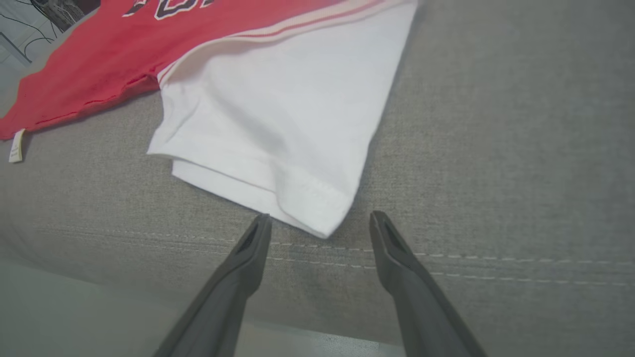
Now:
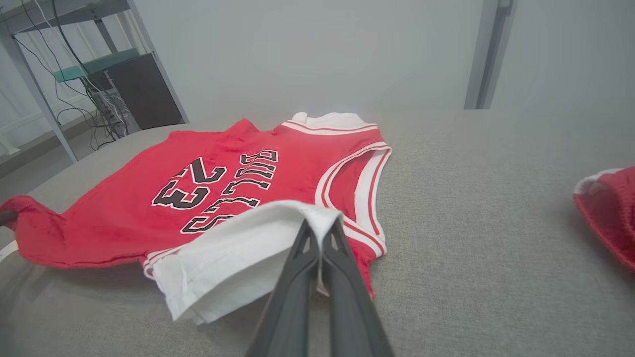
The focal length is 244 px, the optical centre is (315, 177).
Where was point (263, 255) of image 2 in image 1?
moved
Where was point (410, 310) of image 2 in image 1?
[461, 36]
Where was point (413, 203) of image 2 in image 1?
out of view
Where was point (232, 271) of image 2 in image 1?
moved
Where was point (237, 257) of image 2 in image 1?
moved
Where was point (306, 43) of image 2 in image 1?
out of view
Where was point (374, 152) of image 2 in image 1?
out of view
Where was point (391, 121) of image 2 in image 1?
out of view
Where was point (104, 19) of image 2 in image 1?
out of view
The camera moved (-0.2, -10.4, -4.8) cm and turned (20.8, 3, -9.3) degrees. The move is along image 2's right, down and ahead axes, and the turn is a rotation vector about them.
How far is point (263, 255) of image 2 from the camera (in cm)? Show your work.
Same point in image 1: it moved, so can't triangulate
Depth ~ 11.2 cm
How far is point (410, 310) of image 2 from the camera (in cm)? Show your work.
Same point in image 1: (461, 36)
Lens distortion: small
With the camera's turn undone = (461, 36) rotated by (-20.8, -3, 9.3) degrees = (441, 159)
Parallax in y = 159 - 310 = -151 px
Pixels from centre = 159 - 177 = -18 px
Depth = (focal length * move down - pixels from centre * move ahead) / parallax = (244 * (-10.4) - (-18) * (-4.8)) / (-151) = (-2537.6 - 86.4) / (-151) = -2624 / (-151) = 17.4 cm
